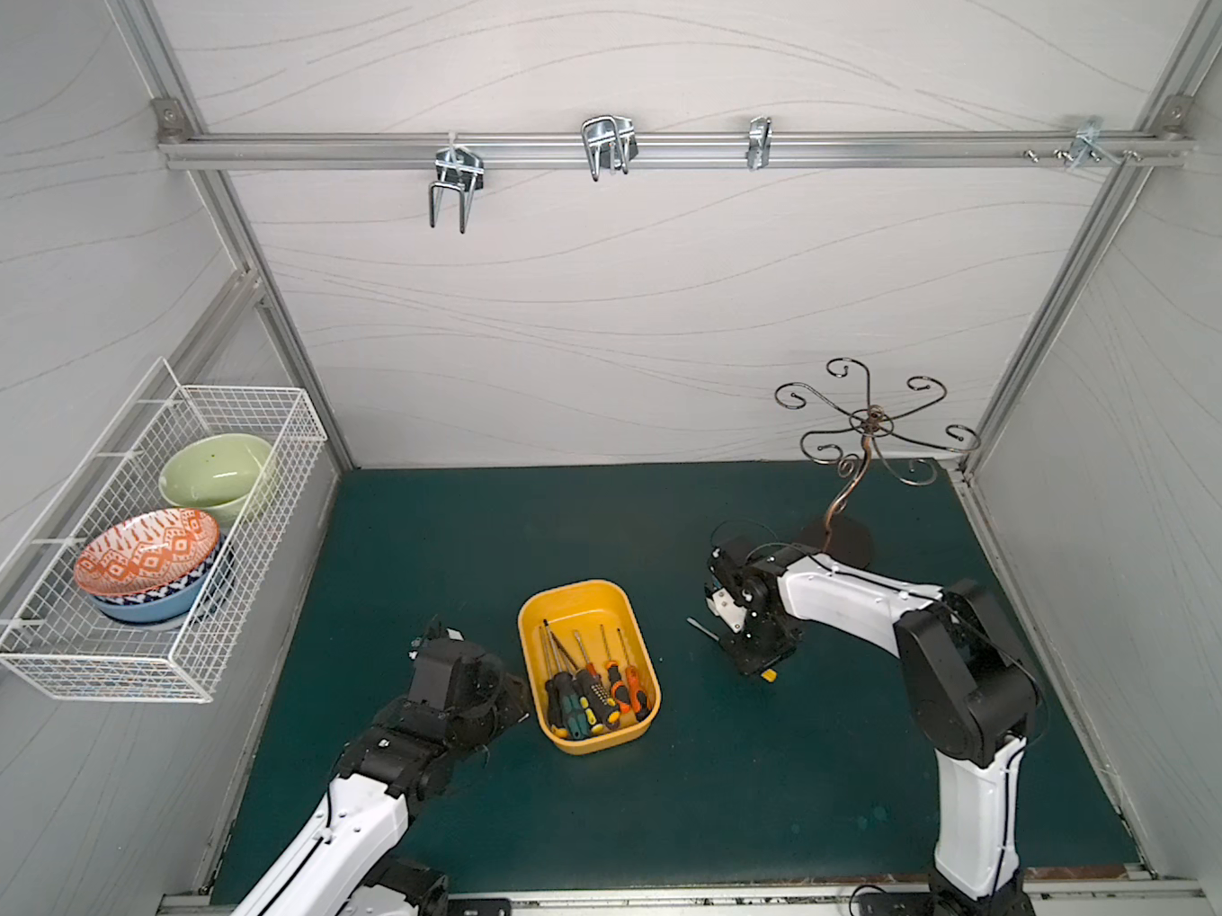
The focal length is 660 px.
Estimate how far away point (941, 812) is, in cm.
63.7
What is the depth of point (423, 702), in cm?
62.6
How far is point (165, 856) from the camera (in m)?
0.777
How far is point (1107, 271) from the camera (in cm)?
93.0
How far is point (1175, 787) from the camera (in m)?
0.816
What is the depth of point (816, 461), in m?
0.781
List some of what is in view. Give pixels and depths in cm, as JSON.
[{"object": "green handle screwdriver", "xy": [566, 690], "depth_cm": 90.9}, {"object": "black yellow dotted screwdriver", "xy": [599, 698], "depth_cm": 89.0}, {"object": "black yellow handle screwdriver", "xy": [556, 683], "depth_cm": 92.0}, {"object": "orange black grip screwdriver", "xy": [637, 701], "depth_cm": 90.6}, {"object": "brown metal jewelry stand", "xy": [841, 450], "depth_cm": 78.9}, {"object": "black cable", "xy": [851, 897], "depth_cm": 76.1}]
